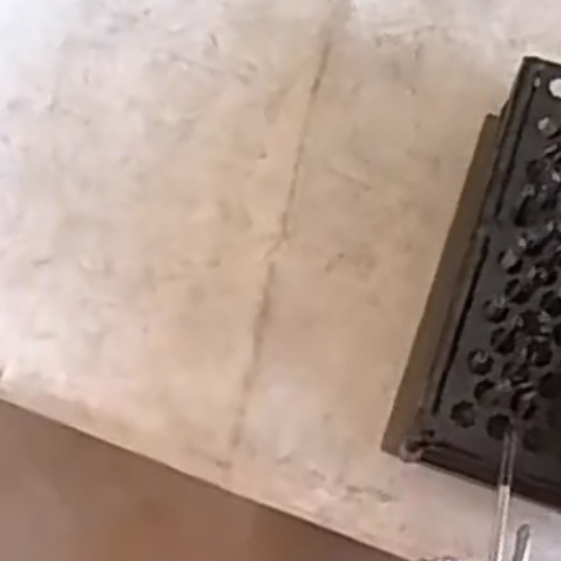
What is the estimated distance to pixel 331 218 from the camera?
38.8 centimetres

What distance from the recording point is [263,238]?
1.265ft

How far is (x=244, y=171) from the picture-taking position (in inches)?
15.52

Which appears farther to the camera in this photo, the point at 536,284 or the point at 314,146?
the point at 314,146

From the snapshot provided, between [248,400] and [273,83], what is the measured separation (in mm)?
132

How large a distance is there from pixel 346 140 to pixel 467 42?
7.2cm

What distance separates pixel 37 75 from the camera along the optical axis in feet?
1.366

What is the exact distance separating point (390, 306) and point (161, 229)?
96 mm

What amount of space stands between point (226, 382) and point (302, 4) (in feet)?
0.547

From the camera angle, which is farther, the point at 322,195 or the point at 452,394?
the point at 322,195

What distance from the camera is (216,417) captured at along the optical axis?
367 mm

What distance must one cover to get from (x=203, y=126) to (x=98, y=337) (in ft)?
0.312

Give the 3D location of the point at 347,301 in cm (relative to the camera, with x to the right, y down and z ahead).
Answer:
(2.6, 0.8, 37.8)

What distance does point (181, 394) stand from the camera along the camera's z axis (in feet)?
1.220

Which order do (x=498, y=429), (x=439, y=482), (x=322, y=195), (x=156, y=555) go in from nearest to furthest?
(x=498, y=429), (x=439, y=482), (x=322, y=195), (x=156, y=555)

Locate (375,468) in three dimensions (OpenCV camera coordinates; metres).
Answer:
(0.035, 0.068, 0.361)

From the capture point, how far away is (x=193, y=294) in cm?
38.4

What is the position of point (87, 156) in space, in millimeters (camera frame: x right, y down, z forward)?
(-79, -51, 405)

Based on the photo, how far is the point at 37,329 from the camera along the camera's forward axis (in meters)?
0.379

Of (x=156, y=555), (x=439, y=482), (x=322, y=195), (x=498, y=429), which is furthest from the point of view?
(x=156, y=555)

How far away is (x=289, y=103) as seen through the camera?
1.320 ft

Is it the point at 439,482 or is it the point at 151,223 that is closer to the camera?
the point at 439,482

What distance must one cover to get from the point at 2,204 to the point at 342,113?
14.1 centimetres
